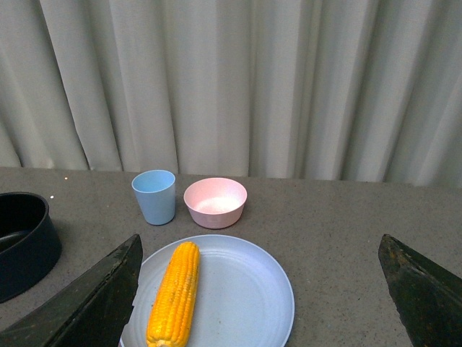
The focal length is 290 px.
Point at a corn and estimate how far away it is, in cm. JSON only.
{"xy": [170, 319], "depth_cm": 32.1}
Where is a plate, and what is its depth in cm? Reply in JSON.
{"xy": [244, 307], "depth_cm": 38.6}
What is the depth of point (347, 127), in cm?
63.6
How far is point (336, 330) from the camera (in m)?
0.362
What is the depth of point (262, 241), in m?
0.503
